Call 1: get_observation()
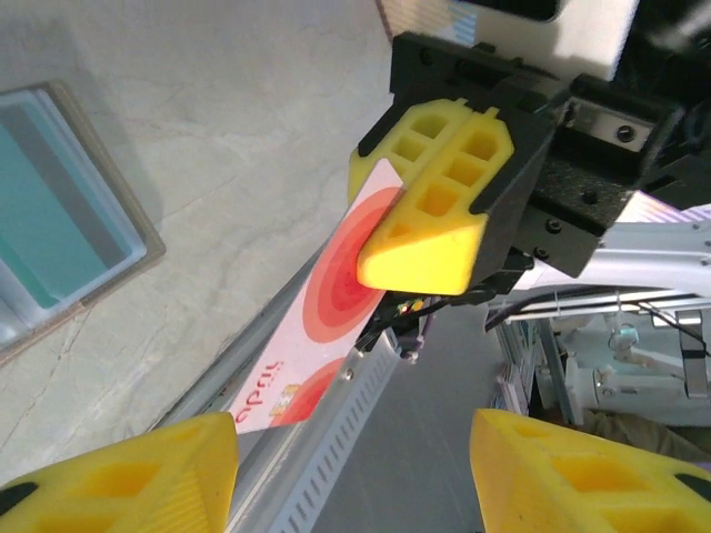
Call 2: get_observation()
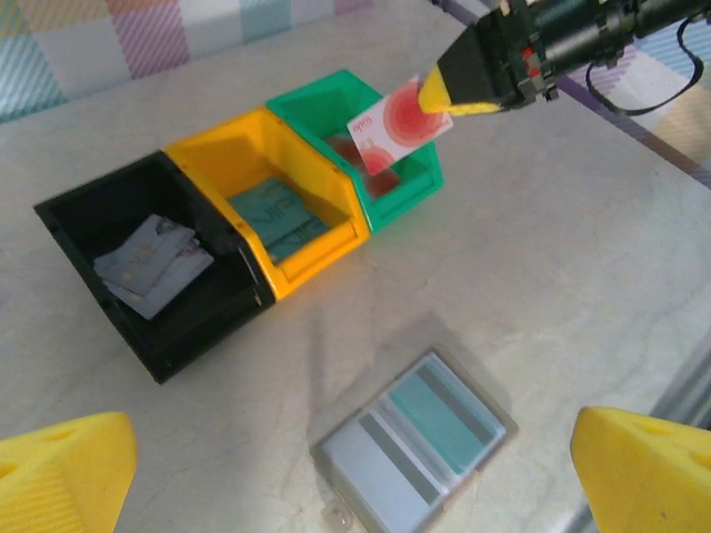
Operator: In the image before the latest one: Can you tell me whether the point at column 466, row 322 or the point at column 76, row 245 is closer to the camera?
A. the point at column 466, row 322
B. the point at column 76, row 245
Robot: B
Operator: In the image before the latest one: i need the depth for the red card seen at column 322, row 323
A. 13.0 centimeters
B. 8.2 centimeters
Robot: A
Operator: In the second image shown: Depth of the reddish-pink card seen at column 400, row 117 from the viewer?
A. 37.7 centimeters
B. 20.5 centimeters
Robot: A
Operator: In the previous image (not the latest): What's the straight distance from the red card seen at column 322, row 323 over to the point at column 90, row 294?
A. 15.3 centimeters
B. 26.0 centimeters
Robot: A
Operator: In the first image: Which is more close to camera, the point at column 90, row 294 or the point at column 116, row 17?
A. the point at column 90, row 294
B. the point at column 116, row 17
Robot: A
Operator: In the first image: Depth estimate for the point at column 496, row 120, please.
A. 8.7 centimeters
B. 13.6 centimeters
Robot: B
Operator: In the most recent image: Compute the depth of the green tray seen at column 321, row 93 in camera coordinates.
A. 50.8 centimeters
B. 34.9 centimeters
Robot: A
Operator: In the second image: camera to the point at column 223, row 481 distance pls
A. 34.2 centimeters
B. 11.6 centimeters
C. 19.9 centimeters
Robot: A
